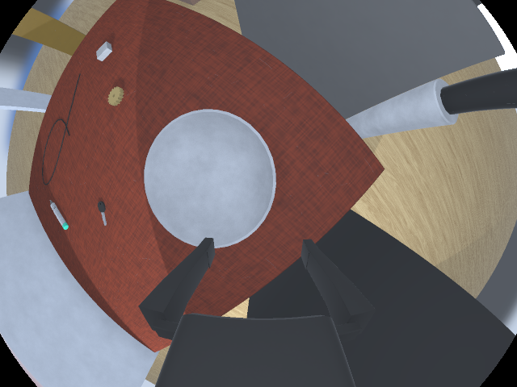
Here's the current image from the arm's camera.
* **Fingers up or down in cam image for the gear:** up
* **the bowl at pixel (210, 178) offset from gripper (L/R):** 6.3 centimeters to the left
* **Aim at the bowl image vertical direction:** up
* **fingertips to the key:** 31.0 centimeters
* **jaw tips to the gear forward along the gripper's axis:** 11.3 centimeters
* **the gear lateral offset from the jaws:** 23.7 centimeters to the left
* **the block up/down from approach axis (gripper frame):** 29.8 centimeters up
* **gap fingertips the spot at pixel (214, 41):** 28.3 centimeters
